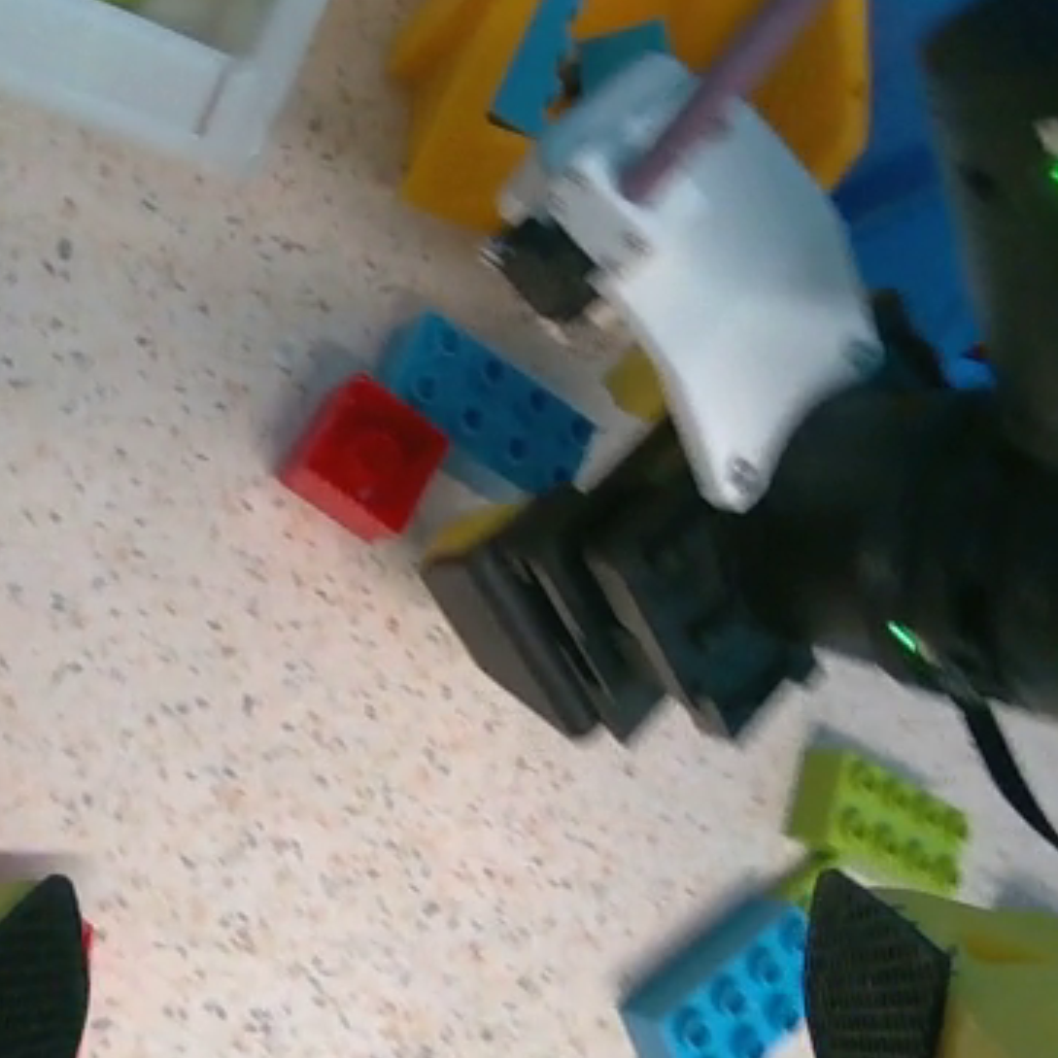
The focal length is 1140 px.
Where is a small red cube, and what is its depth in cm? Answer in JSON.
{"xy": [362, 461], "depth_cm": 29.4}
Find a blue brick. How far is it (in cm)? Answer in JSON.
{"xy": [718, 1006], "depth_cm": 32.5}
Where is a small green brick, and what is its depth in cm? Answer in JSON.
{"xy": [855, 811], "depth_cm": 36.3}
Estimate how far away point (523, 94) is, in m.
0.322
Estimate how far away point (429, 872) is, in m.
0.311
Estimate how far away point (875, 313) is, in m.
0.240
